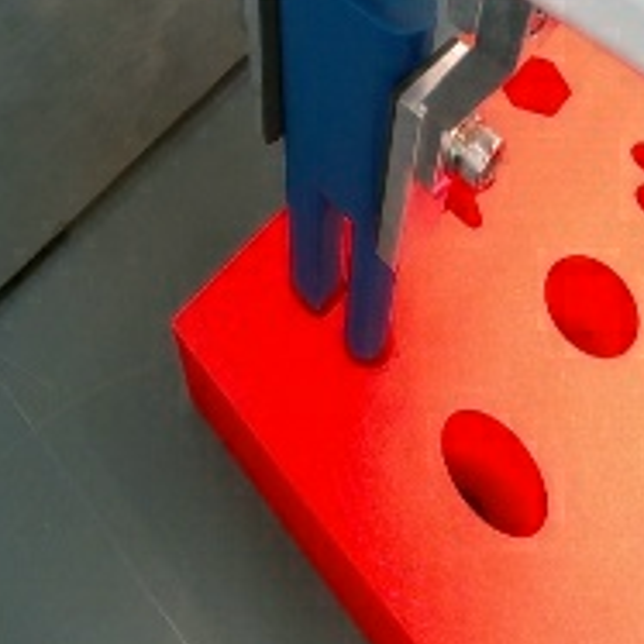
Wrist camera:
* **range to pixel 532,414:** 7 in
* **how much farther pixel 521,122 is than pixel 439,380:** 2 in
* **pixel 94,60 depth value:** 11 in
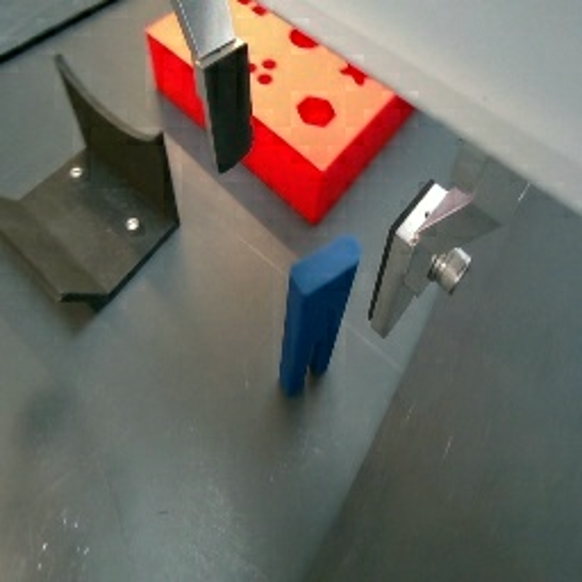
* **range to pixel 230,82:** 5 in
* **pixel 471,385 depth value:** 8 in
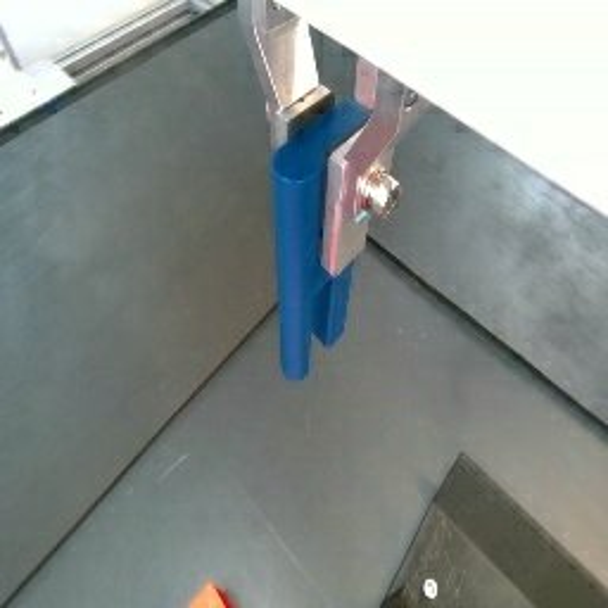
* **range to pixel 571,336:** 14 in
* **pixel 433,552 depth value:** 11 in
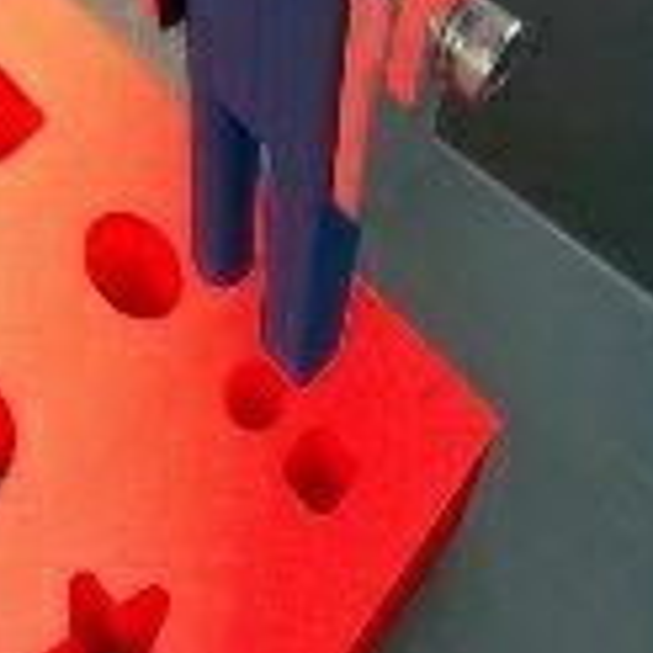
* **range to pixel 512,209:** 14 in
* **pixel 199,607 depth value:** 9 in
